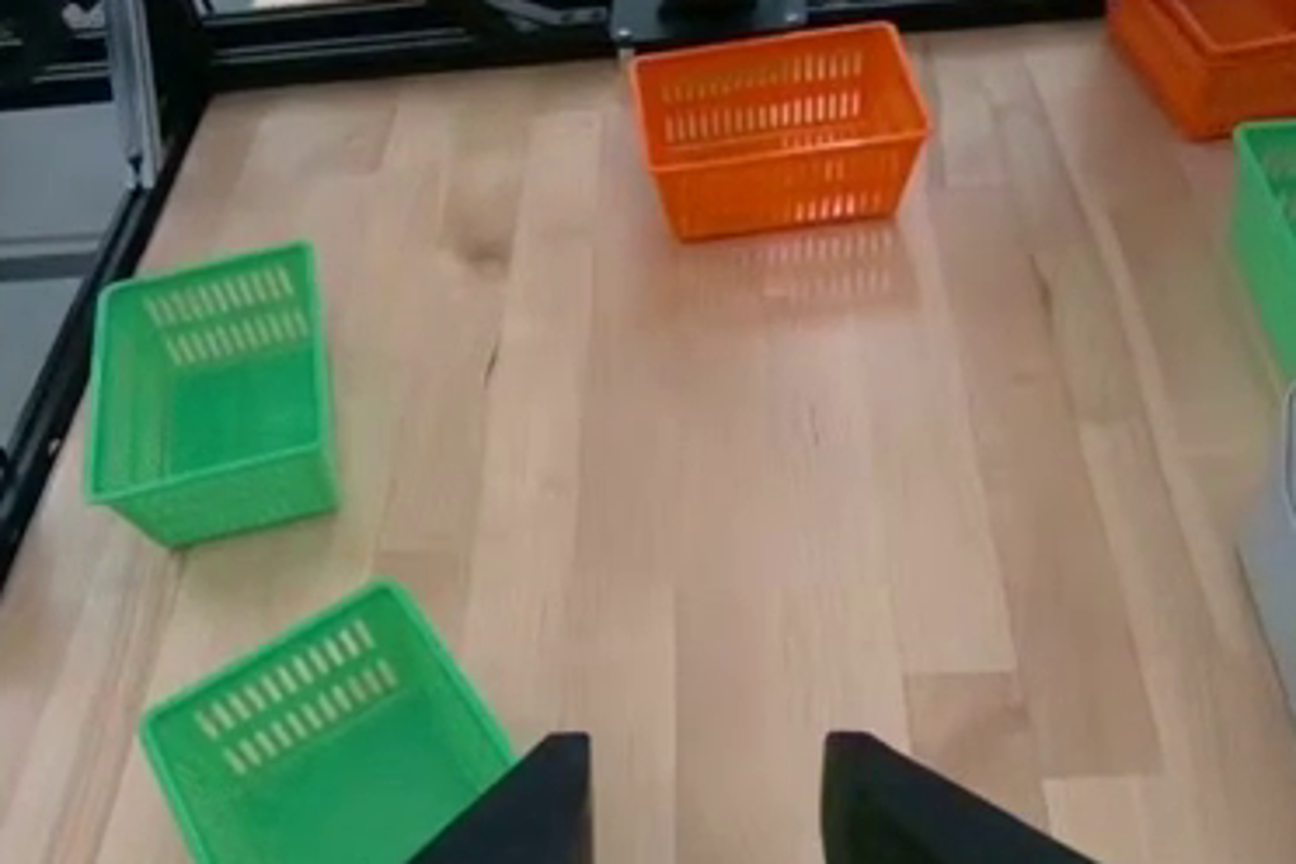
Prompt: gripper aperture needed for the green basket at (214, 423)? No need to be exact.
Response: 12 centimetres

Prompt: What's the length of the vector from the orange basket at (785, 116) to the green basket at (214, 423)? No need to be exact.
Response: 39 centimetres

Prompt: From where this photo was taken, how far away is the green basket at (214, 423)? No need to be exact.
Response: 60 centimetres

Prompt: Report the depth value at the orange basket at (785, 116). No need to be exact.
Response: 69 centimetres

